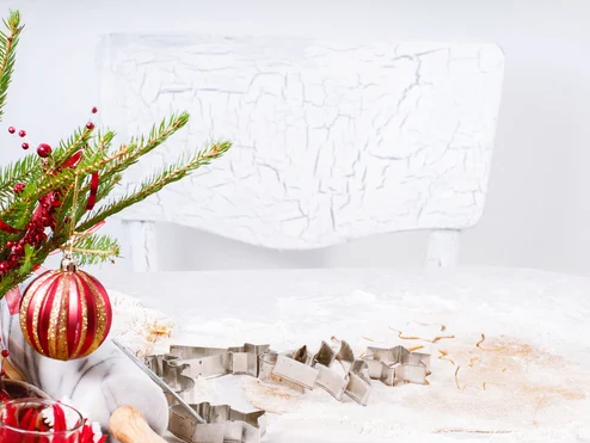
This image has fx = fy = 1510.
Teleop here, how wide is the red christmas ornament at pixel (66, 313) so I can set the jaws, in metres? Leave out the unit.
=> 0.066
Give me a length estimate for the star shaped cookie cutter at pixel (320, 371). Give it in metres. Leave out the unit.
=> 0.095
Estimate how far from the lens the red christmas ornament at pixel (66, 313) is. Give it in metres. Leave out the unit.
=> 1.061
camera to the star shaped cookie cutter at pixel (320, 371) distance pls
Give it in metres. Leave out the unit.
=> 1.298
